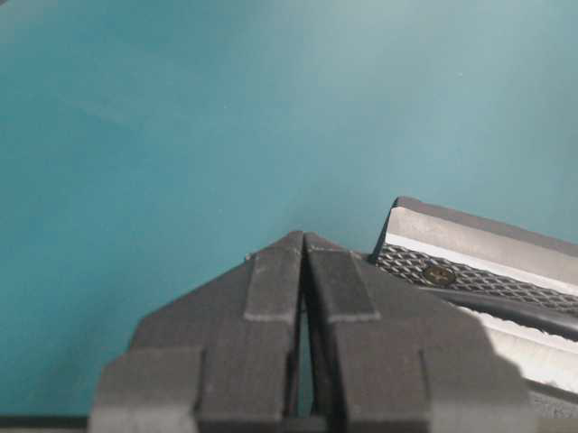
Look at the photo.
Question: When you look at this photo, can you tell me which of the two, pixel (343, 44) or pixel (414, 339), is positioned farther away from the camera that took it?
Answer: pixel (343, 44)

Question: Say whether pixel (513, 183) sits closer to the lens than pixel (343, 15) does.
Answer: Yes.

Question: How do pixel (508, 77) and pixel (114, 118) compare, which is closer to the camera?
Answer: pixel (114, 118)

